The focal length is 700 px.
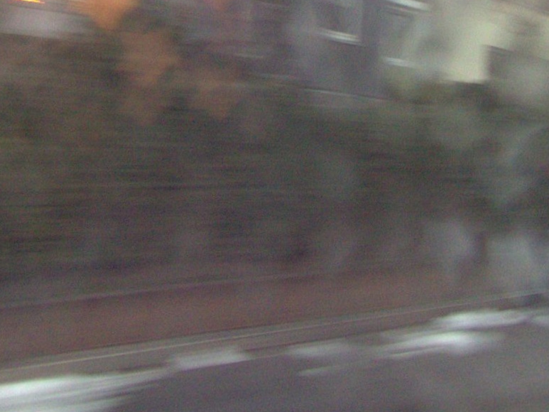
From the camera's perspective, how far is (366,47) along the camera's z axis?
41.5 feet

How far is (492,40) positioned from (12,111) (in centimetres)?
1435

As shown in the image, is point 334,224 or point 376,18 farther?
point 376,18

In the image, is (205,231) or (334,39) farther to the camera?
(334,39)

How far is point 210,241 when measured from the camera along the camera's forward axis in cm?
685

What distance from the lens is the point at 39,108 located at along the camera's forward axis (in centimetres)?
583

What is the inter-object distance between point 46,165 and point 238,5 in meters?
6.17

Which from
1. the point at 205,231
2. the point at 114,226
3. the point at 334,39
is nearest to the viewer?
the point at 114,226

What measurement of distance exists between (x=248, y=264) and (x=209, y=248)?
472mm

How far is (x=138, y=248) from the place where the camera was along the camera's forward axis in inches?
251

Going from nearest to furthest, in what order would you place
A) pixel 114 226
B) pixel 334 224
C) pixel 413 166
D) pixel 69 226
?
pixel 69 226, pixel 114 226, pixel 334 224, pixel 413 166

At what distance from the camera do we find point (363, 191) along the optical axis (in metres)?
7.85

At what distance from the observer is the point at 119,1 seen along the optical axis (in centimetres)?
653

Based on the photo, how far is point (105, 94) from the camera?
6.21 meters

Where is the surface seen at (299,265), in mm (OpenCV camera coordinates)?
(251, 596, 7442)

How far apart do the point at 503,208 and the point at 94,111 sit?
5.60m

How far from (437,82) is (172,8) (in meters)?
9.16

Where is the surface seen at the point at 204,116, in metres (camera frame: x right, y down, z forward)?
(-0.69, -0.84, 6.77)

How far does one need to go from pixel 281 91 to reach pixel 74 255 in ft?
8.86

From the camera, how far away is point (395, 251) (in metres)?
8.35

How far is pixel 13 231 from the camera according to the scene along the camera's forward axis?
562cm

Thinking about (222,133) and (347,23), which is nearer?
(222,133)

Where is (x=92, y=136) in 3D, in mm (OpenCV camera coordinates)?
(-1605, -581, 6050)
